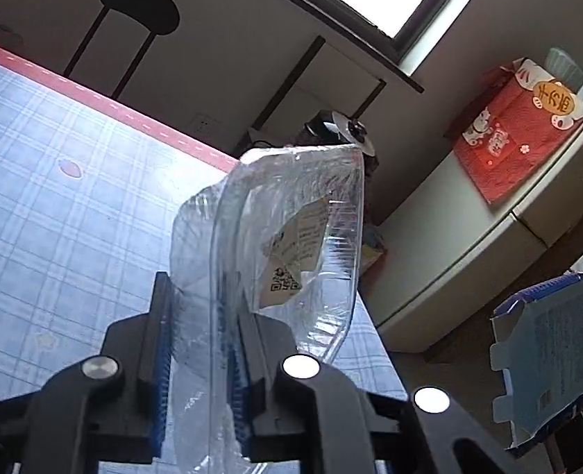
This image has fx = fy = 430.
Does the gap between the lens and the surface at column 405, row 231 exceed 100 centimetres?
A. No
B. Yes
B

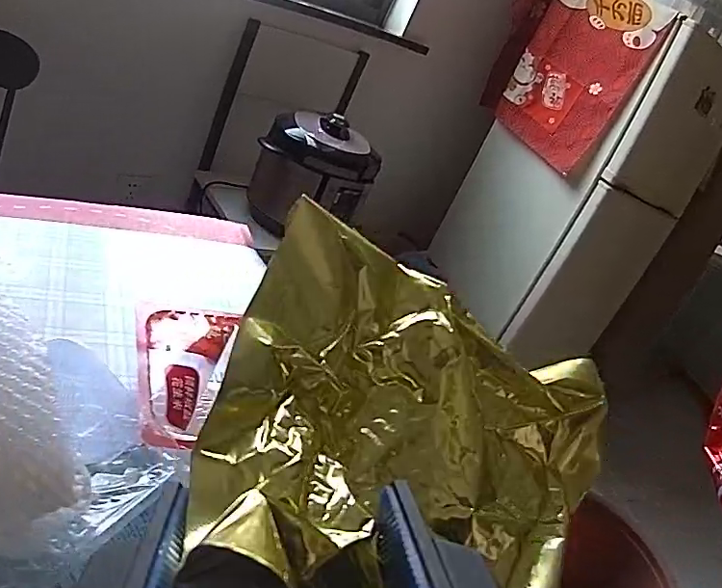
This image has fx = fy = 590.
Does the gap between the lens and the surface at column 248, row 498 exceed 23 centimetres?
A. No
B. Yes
A

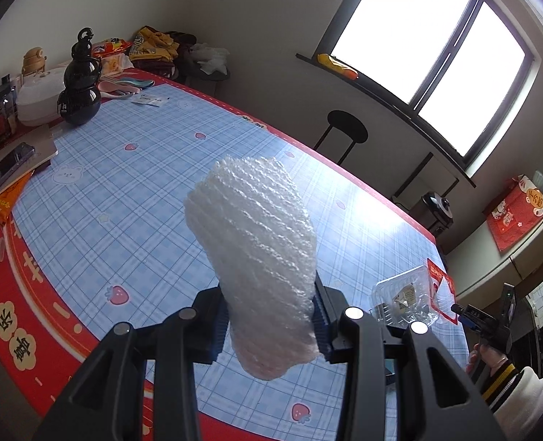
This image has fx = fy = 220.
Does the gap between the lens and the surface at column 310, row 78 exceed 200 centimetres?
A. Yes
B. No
B

